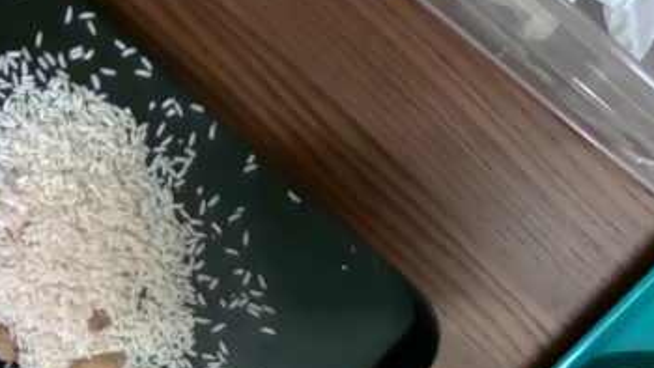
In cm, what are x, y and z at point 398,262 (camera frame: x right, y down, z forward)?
(3.4, 3.7, 28.1)

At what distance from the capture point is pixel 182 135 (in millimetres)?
289

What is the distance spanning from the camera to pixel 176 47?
0.292 m

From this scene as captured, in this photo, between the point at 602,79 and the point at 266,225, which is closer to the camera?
the point at 602,79

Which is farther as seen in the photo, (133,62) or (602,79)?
(133,62)

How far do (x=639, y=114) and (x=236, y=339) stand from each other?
21.1 centimetres

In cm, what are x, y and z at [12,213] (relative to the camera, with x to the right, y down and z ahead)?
(-13.9, 1.4, 30.0)

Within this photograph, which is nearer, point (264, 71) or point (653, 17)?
point (653, 17)

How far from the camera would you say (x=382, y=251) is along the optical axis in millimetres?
282

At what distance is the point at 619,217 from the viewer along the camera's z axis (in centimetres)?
26.4

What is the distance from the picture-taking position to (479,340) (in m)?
0.276

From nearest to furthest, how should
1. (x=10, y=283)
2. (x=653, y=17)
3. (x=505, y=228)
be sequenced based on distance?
(x=653, y=17)
(x=505, y=228)
(x=10, y=283)

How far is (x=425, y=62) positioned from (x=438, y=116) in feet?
0.082

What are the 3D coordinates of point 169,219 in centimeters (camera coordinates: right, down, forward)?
(-7.0, 1.7, 29.1)

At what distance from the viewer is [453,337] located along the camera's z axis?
0.278 m

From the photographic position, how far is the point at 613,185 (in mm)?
264

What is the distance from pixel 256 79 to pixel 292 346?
0.407 feet

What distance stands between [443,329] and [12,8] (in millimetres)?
240

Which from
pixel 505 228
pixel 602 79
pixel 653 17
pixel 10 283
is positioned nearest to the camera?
pixel 653 17

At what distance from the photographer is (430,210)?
0.911 feet

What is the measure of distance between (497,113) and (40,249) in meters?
0.217

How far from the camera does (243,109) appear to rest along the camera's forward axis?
11.37 inches

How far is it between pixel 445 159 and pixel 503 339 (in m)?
0.089
